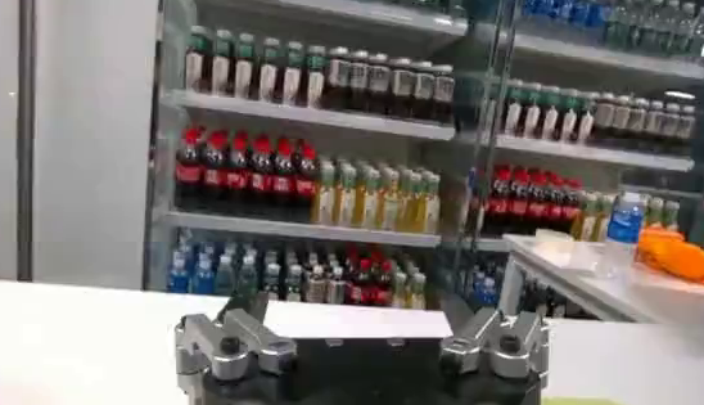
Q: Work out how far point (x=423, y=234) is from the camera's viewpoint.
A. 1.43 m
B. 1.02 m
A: A
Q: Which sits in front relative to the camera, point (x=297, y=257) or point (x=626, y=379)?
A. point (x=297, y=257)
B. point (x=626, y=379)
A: B
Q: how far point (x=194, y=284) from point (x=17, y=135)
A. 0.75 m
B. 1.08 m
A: B
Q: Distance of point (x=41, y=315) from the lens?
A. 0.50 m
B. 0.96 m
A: A
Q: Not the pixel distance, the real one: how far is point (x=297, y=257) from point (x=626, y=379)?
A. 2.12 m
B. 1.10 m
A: B
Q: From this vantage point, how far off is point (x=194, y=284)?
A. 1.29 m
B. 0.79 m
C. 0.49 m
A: A
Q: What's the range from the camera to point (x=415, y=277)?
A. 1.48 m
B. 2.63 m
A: A
